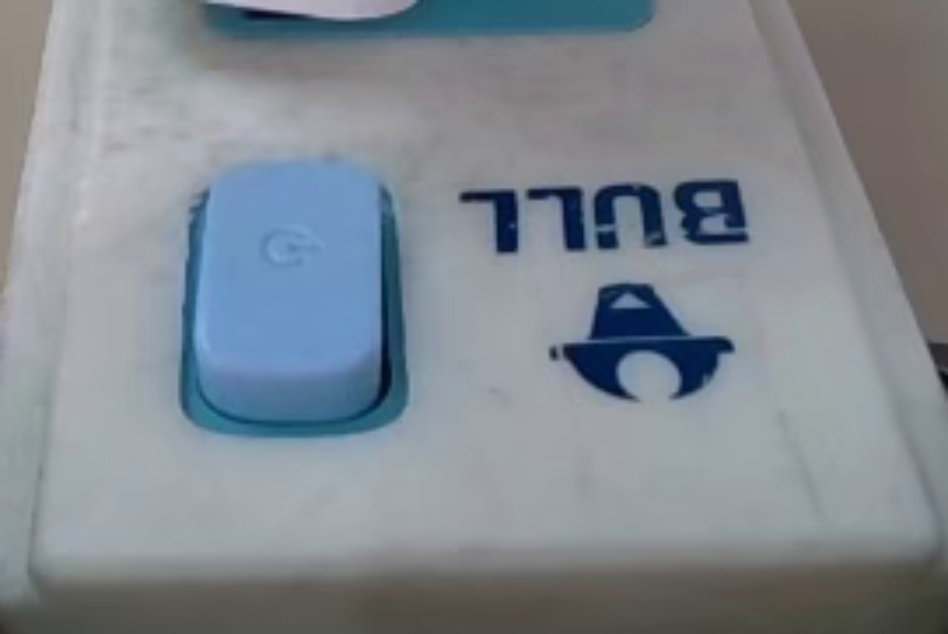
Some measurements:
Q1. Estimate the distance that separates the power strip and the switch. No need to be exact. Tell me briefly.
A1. About 0.01 m.

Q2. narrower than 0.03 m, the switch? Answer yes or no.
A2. yes

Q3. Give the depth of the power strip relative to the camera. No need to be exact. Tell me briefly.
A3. Around 0.08 m.

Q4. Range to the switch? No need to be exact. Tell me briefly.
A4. 0.08 m, roughly.

